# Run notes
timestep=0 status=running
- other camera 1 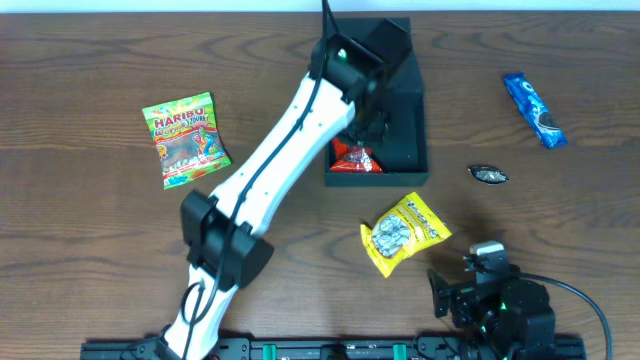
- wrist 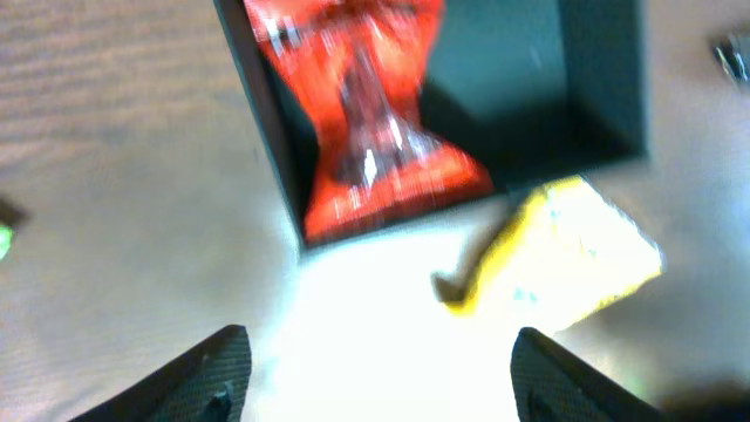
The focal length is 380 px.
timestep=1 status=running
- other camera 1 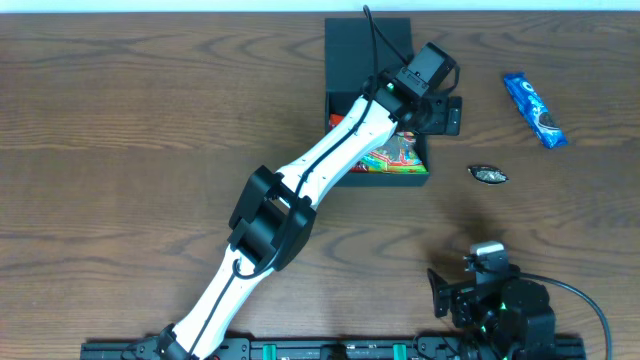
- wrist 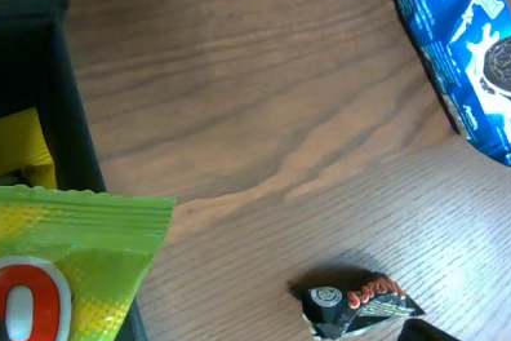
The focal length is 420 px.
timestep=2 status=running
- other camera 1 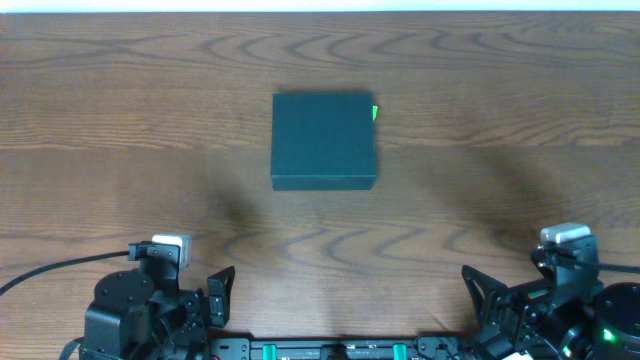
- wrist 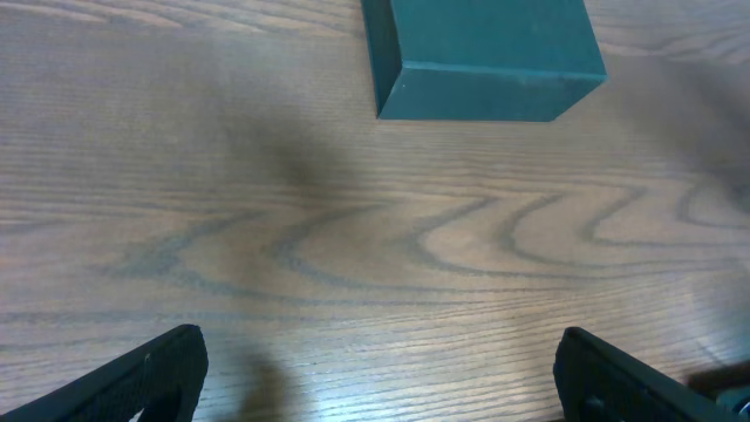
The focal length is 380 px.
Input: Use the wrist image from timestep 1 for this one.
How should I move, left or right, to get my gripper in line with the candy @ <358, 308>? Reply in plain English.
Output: Measured against the claw, the candy @ <358, 308> lies right.
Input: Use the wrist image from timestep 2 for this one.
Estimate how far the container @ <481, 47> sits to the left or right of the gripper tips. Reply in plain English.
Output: The horizontal offset in the image from the tool tip to the container @ <481, 47> is 8.6 cm right.
